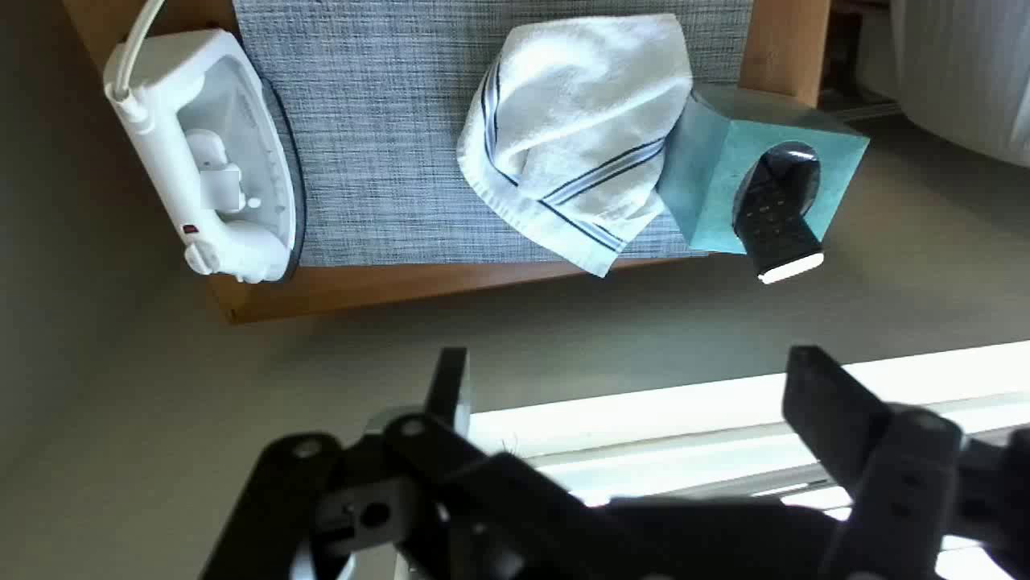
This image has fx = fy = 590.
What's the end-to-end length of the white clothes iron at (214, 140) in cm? 23.2 cm
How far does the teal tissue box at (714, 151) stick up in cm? 13.6 cm
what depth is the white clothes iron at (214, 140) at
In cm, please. 50.3 cm
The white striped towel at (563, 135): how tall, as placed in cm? 5.3 cm
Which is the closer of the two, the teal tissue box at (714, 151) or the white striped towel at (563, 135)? the teal tissue box
